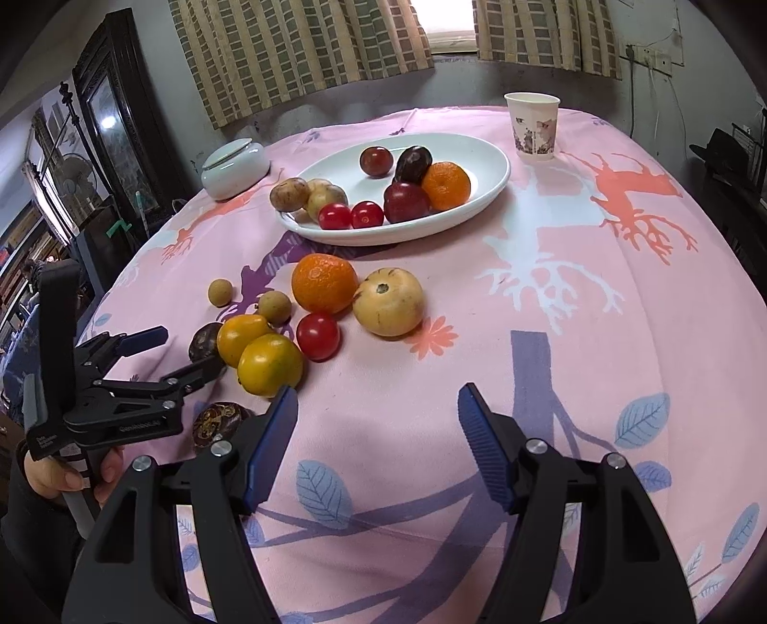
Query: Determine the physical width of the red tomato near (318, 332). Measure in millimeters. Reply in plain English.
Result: The breadth of the red tomato near (318, 332) is about 28 mm.
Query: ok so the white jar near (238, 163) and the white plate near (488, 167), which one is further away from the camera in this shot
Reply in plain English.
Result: Of the white jar near (238, 163) and the white plate near (488, 167), the one with the larger depth is the white jar.
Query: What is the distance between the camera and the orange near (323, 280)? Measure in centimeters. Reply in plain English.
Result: The distance between the lens and the orange near (323, 280) is 18.9 cm.
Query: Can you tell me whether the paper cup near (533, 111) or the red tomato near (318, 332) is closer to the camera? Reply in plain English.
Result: The paper cup near (533, 111) and the red tomato near (318, 332) differ in depth, and the closer of them is the red tomato.
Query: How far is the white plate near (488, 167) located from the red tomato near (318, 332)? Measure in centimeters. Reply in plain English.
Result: Measured point to point, the white plate near (488, 167) and the red tomato near (318, 332) are 25.1 cm apart.
